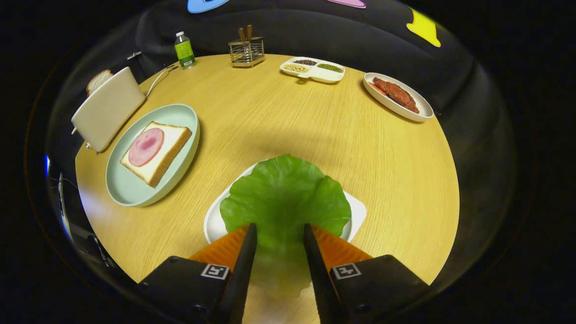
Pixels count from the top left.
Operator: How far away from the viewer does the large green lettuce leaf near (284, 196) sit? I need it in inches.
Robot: 6.5 in
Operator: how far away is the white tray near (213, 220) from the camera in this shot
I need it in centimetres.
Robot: 15.6 cm
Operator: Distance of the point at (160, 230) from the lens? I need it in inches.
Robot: 6.0 in
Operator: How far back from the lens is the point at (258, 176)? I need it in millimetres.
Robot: 176 mm
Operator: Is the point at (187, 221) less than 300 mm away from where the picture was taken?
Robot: yes
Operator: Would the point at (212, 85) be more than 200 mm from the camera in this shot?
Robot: yes
